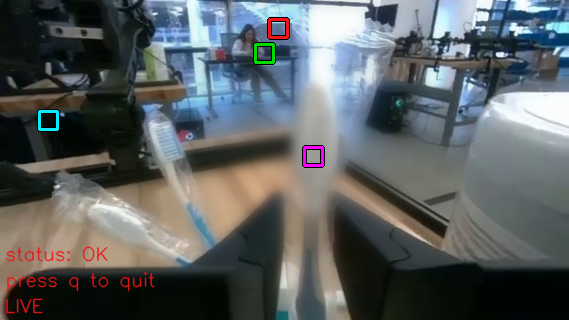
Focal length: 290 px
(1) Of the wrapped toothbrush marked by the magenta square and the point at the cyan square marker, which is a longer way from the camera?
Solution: the point at the cyan square marker
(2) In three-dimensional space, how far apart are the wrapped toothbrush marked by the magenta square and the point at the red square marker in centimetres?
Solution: about 500.3 cm
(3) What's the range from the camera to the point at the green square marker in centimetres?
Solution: about 435.1 cm
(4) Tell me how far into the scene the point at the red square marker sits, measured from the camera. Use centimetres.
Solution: about 464.9 cm
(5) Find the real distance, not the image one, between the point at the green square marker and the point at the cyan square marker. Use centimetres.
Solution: about 343.5 cm
